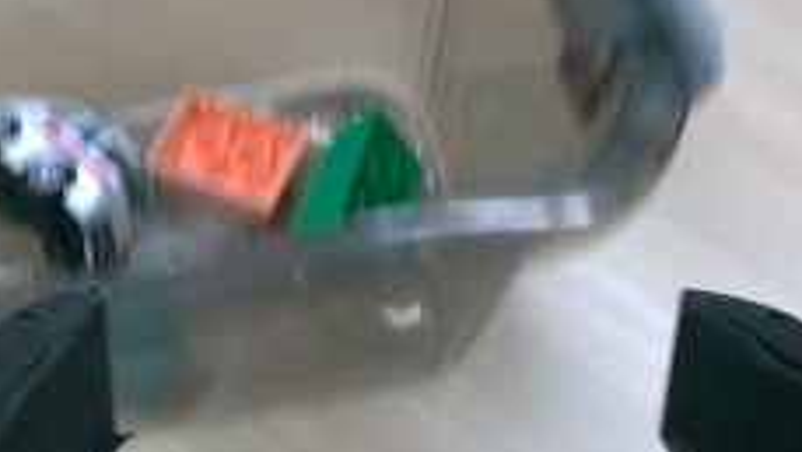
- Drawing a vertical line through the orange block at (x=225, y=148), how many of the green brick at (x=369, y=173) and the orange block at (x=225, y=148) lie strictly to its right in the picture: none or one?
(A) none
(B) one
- B
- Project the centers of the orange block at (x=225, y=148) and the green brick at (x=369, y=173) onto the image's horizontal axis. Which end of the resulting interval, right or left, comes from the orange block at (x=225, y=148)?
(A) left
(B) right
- A
